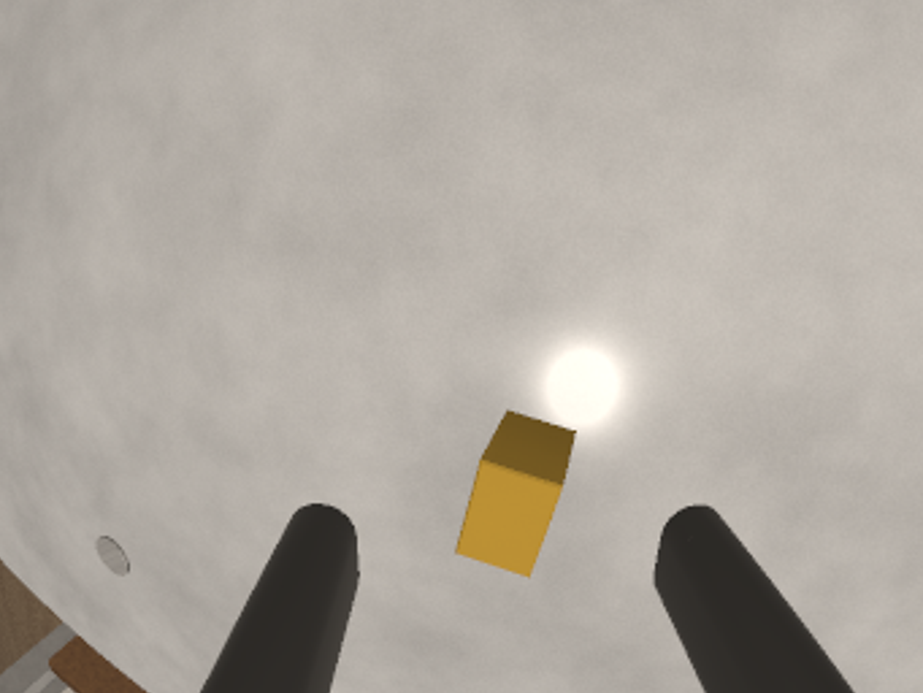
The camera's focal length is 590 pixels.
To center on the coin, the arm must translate left.
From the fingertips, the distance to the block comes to two centimetres.
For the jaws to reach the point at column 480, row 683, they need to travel zero centimetres to the left, nine centimetres down and six centimetres forward.
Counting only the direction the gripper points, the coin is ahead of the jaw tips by ten centimetres.
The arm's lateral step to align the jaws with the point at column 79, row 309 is fifteen centimetres to the left.
